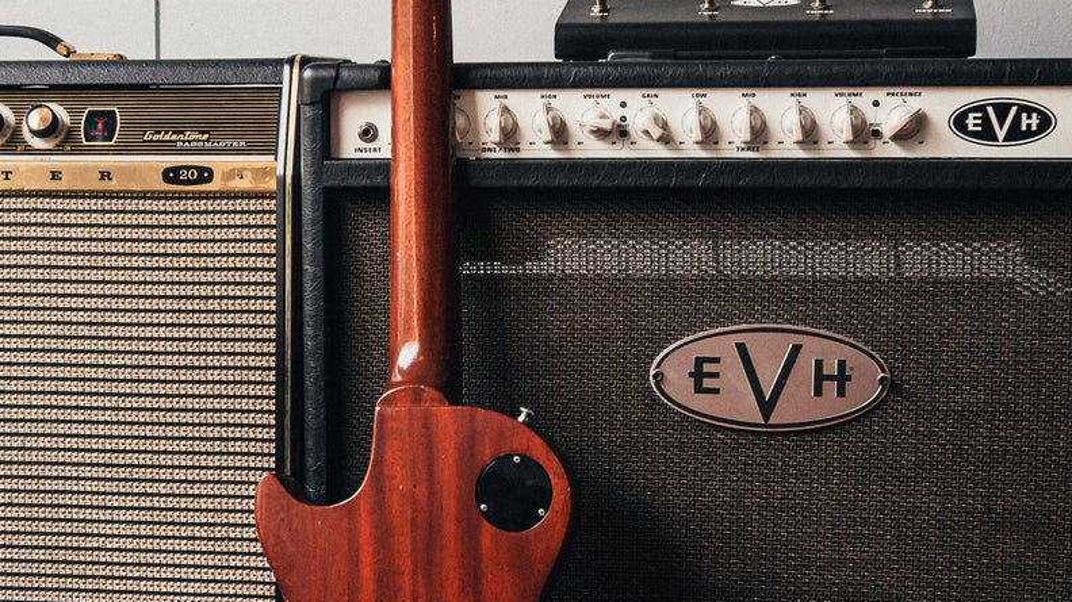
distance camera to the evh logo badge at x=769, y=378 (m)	1.35
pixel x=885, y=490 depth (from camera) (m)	1.35
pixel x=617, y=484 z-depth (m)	1.37
